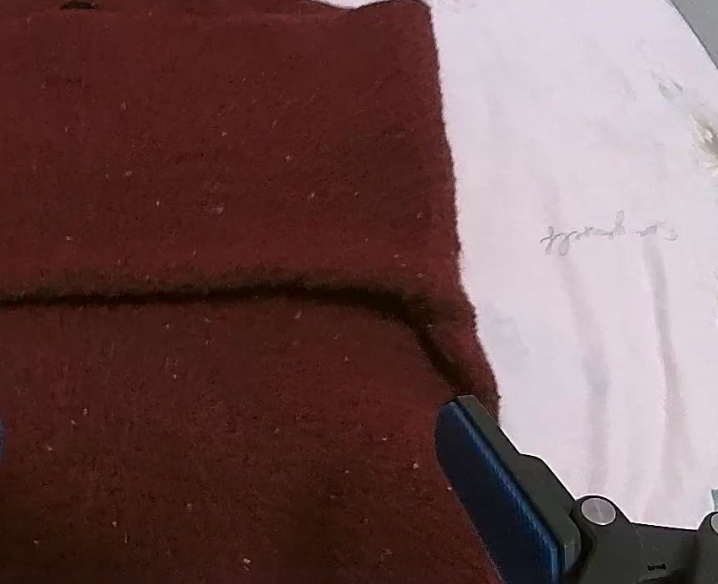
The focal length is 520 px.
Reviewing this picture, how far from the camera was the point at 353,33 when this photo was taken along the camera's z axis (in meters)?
0.239

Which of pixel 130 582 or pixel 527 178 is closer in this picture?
pixel 130 582

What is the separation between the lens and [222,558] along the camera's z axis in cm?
15.2

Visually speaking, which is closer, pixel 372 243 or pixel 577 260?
pixel 372 243

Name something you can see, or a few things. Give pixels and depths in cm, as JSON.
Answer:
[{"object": "bed", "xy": [611, 93], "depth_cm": 35.1}, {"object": "dark red knit sweater", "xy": [64, 280], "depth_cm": 16.2}]

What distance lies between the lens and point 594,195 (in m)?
0.291

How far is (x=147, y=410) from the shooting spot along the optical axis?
160 mm

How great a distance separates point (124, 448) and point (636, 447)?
241 mm

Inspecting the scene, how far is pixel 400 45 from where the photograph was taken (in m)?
0.238

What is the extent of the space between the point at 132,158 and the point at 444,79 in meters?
0.183

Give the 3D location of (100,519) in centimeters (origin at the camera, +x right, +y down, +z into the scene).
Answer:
(-7.8, 7.6, 14.2)

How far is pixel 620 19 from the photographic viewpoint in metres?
0.435

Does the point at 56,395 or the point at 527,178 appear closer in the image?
the point at 56,395

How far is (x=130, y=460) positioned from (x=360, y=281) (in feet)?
0.344

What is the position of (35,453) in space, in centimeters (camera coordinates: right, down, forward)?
(-10.2, 5.6, 14.1)

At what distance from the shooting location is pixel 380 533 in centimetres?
17.1

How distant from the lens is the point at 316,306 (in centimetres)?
19.5
